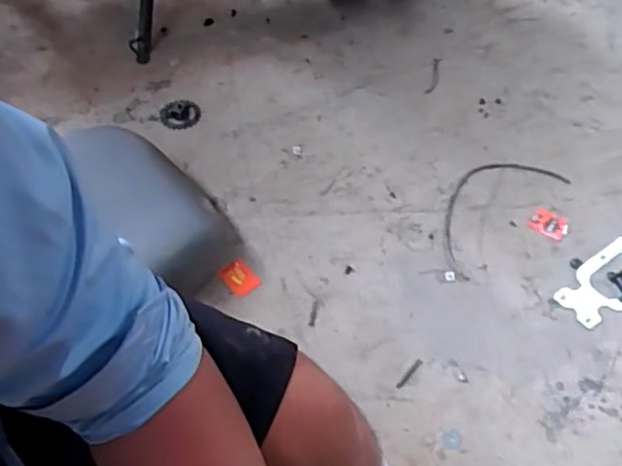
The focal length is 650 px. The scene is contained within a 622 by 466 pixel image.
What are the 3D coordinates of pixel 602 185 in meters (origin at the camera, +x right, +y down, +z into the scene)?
(0.565, -0.091, 1.251)

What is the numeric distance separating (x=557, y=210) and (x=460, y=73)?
40.2cm

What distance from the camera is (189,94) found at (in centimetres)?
137.1

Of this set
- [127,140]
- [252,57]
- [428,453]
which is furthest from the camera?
[252,57]

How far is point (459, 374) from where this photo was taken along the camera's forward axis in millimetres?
1034

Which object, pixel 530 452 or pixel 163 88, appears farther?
pixel 163 88

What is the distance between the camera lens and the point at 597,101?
54.80 inches

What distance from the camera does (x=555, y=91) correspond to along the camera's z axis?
1.402 meters

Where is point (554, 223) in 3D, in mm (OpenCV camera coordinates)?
(457, -19, 1209)

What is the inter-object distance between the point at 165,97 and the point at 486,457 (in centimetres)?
93.1

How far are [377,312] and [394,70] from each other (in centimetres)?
58.3

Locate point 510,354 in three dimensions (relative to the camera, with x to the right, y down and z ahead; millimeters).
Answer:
(323, 197, 1047)

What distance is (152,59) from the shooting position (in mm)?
1399

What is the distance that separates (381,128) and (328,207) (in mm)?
234

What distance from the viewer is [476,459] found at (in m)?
0.967

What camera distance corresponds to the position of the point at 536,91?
140.4 centimetres

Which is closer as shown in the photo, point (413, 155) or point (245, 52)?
point (413, 155)

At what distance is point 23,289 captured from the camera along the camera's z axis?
283 millimetres

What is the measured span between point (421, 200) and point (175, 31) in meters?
0.681

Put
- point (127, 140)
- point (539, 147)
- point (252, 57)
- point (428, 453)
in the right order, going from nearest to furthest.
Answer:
point (428, 453) < point (127, 140) < point (539, 147) < point (252, 57)

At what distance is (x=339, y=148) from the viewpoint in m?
1.305

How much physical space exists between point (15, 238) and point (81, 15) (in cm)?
138.6
